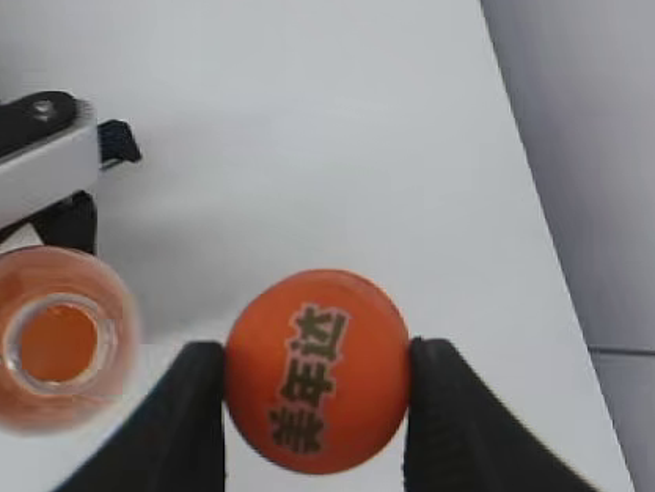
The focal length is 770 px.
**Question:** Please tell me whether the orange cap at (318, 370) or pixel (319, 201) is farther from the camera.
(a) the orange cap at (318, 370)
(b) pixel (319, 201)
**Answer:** (b) pixel (319, 201)

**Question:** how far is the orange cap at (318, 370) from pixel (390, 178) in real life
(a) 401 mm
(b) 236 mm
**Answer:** (a) 401 mm

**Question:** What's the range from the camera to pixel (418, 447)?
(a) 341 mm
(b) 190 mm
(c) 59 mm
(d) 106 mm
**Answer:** (d) 106 mm

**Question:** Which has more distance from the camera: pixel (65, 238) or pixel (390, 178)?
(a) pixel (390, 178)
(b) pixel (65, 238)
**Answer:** (a) pixel (390, 178)

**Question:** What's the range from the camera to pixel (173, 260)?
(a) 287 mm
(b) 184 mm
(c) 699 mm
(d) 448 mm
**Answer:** (d) 448 mm

